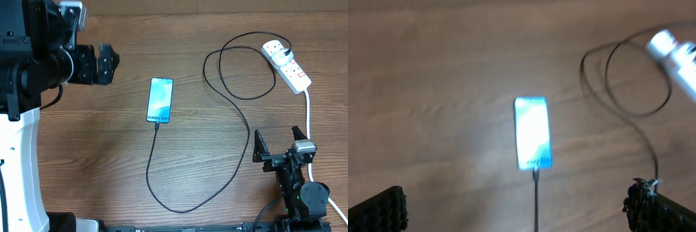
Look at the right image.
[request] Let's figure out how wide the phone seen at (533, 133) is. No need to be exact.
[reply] 77 mm
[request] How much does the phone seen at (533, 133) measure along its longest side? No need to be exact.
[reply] 162 mm
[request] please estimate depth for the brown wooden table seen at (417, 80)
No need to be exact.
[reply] 484 mm
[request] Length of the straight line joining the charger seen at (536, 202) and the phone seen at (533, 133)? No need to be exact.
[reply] 147 mm
